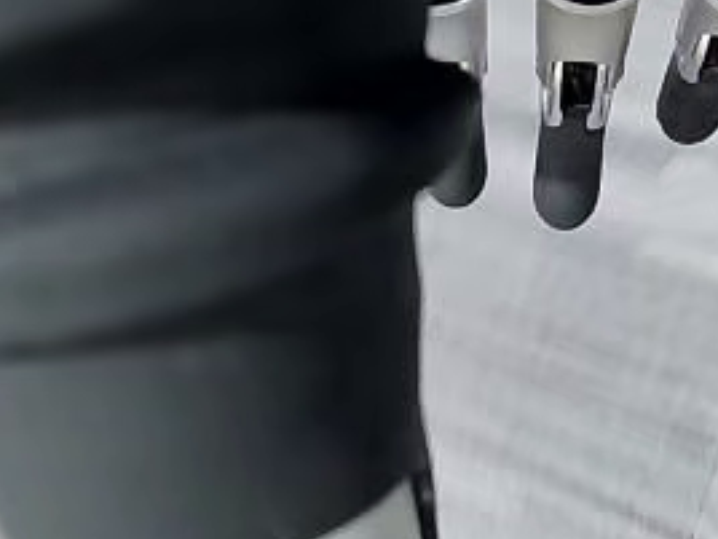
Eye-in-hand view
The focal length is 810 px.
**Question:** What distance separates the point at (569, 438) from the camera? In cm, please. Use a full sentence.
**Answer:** The range from the camera to the point at (569, 438) is 59.3cm.

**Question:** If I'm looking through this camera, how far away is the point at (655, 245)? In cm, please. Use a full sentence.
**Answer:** The range from the camera to the point at (655, 245) is 57.1cm.

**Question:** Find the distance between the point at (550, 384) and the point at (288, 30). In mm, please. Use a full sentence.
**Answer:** The distance of the point at (550, 384) from the point at (288, 30) is about 588mm.

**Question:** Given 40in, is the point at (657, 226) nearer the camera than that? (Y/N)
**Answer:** Y

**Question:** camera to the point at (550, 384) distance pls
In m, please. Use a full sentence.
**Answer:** The point at (550, 384) lies at roughly 0.609m from the camera.

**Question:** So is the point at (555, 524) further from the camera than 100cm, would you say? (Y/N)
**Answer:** N

